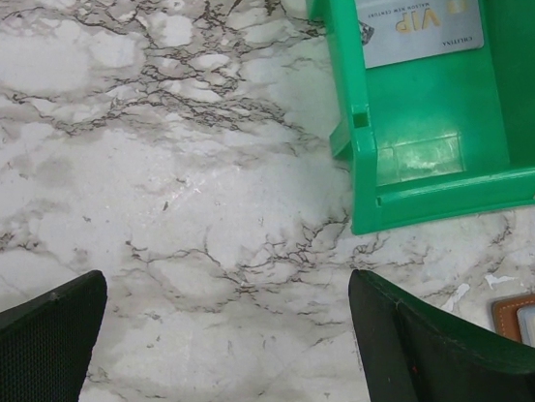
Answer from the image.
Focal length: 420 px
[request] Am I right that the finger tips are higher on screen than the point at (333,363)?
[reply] Yes.
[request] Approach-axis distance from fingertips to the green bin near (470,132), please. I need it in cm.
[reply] Close to 13.2cm.
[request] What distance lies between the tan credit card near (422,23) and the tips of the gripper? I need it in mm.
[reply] That's about 218mm.
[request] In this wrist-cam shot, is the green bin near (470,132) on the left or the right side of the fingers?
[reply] right
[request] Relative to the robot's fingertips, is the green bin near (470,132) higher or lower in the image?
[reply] The green bin near (470,132) is higher in the image.
